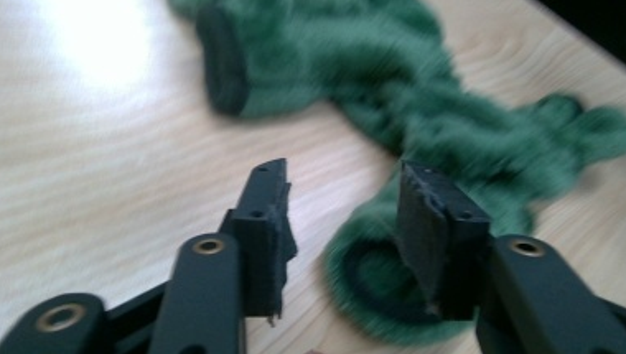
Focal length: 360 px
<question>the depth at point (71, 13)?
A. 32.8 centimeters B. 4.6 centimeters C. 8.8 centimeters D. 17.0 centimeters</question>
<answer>D. 17.0 centimeters</answer>
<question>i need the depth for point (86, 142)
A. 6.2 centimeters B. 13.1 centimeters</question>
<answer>B. 13.1 centimeters</answer>
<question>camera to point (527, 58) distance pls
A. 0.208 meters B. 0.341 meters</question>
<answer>B. 0.341 meters</answer>
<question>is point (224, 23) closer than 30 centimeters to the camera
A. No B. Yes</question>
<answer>B. Yes</answer>
